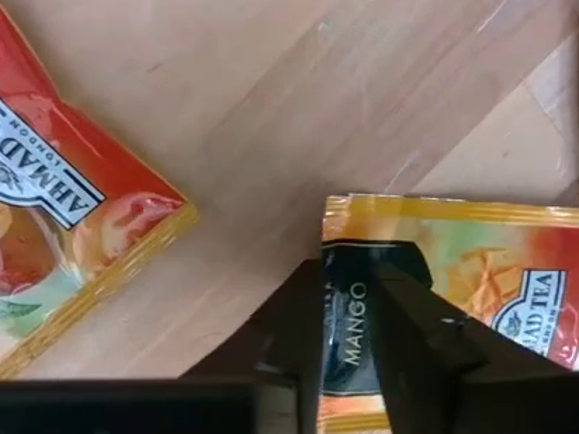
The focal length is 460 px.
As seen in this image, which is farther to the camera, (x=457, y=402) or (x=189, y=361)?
(x=189, y=361)

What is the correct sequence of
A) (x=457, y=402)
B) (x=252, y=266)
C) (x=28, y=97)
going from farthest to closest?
(x=252, y=266) > (x=28, y=97) > (x=457, y=402)

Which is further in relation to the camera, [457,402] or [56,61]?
[56,61]

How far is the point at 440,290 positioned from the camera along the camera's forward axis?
0.102 metres

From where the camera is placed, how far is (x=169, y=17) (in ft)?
0.303

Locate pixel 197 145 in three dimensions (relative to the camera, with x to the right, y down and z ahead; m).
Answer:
(-0.020, -0.016, 0.101)

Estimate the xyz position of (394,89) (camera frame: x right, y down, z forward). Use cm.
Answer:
(2.4, -2.9, 10.2)

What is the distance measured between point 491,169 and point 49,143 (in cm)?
9.8

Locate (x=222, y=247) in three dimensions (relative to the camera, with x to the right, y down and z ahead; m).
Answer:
(-0.016, 0.007, 0.109)

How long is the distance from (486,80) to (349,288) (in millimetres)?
58

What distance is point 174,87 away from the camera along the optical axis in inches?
3.80

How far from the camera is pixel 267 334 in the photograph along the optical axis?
0.070 m

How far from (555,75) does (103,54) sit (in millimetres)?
102

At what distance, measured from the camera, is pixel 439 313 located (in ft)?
0.253

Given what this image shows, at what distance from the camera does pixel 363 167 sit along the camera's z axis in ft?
0.349

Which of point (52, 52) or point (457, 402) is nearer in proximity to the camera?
point (457, 402)

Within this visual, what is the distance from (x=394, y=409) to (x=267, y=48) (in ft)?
0.260

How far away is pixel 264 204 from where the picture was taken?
106mm

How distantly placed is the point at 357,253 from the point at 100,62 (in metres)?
0.066

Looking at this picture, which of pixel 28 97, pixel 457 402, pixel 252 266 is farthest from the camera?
pixel 252 266

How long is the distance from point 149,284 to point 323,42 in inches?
2.67

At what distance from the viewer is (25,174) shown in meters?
0.093

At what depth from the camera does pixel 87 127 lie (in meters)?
0.091
